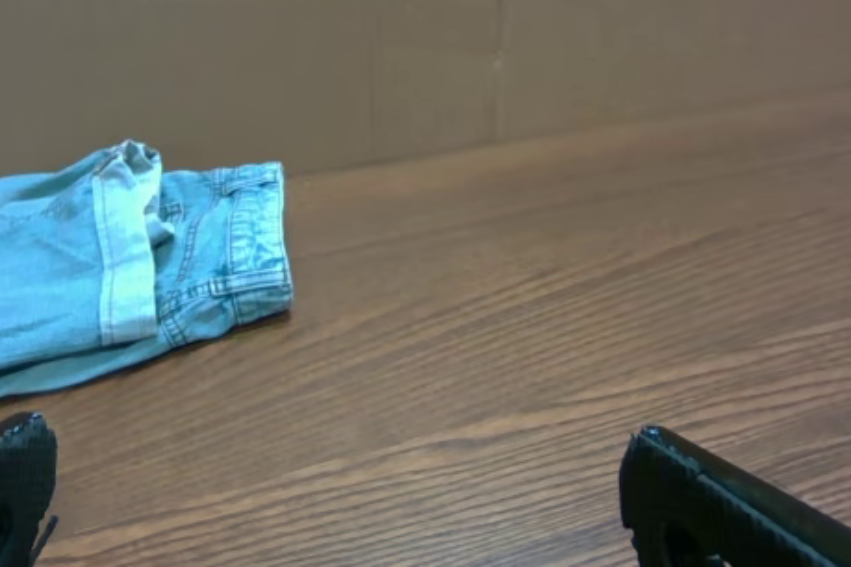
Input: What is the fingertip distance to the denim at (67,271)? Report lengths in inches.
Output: Around 14.0 inches, I'd say.
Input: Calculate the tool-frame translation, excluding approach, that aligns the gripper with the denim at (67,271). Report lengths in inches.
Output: Go 7.2 inches to the left and 4.9 inches down.
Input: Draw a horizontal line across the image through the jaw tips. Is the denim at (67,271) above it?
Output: Yes.
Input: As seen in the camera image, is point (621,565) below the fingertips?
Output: Yes.
